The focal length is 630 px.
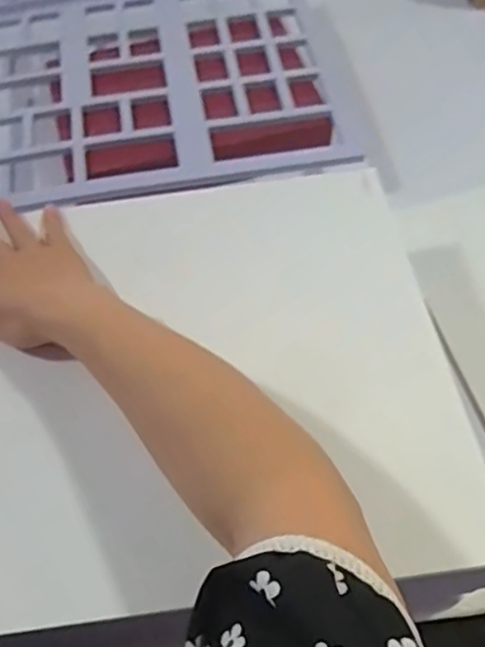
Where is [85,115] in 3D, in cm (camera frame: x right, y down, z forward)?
(-18.0, -23.6, 73.8)

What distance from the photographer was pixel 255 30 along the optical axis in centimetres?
82.6

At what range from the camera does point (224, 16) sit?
0.843m

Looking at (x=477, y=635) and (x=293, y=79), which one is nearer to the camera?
(x=293, y=79)

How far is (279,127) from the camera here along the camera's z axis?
2.367 ft

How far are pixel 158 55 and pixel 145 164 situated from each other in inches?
6.82

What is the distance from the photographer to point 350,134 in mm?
718

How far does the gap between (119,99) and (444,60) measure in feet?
1.482

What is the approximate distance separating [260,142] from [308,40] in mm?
195

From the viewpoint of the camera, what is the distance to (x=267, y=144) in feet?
2.310

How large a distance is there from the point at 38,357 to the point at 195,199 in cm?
19.7

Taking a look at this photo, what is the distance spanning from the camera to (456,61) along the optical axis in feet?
2.938

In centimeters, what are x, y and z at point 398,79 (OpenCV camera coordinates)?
(21.4, -33.3, 90.4)

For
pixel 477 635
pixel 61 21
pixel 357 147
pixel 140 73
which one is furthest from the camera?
pixel 477 635

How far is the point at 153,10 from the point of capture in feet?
2.812

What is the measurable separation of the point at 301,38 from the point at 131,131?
0.256 meters

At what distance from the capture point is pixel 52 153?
2.348 ft

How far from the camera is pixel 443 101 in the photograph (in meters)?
0.901

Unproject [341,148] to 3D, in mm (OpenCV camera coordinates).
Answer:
(108, -190, 710)

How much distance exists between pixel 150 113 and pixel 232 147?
0.109m

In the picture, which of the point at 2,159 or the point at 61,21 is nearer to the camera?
the point at 2,159

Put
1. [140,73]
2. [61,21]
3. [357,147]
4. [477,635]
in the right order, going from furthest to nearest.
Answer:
[477,635]
[61,21]
[140,73]
[357,147]

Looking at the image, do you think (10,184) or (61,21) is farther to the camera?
(61,21)
